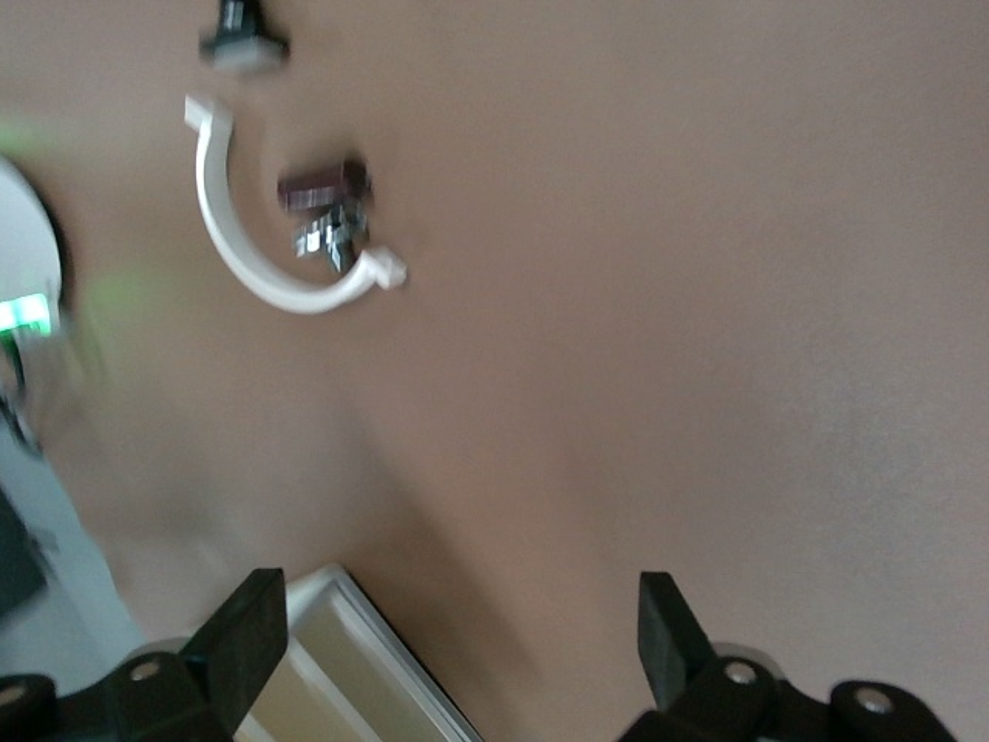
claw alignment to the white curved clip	5.6 in to the left, 3.8 in up.
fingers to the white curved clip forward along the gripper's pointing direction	12.0 in.
